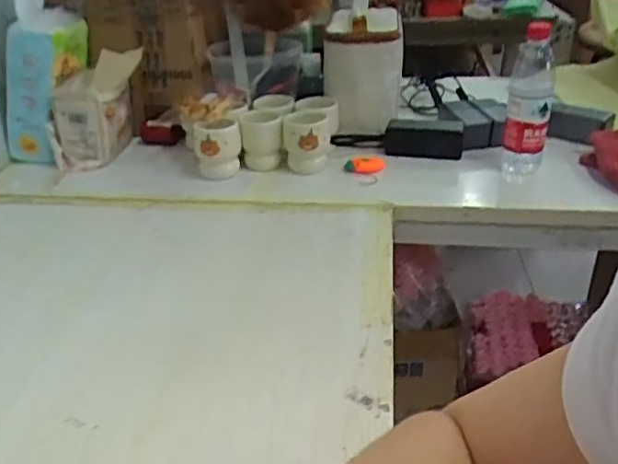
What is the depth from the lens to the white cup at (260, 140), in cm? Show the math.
Edge pixels: (260, 110), (260, 171)
True span across the view ≈ 10.6 cm
Span in pixels = 171 - 110 = 61 px
Focal length ≈ 600 px
Depth = focal length * true span / span in pixels = 600 * 10.6 / 61 = 104.3 cm
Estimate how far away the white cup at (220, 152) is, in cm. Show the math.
Edge pixels: (217, 118), (217, 179)
True span across the view ≈ 10.2 cm
Span in pixels = 179 - 118 = 61 px
Depth = focal length * true span / span in pixels = 600 * 10.2 / 61 = 100.3 cm
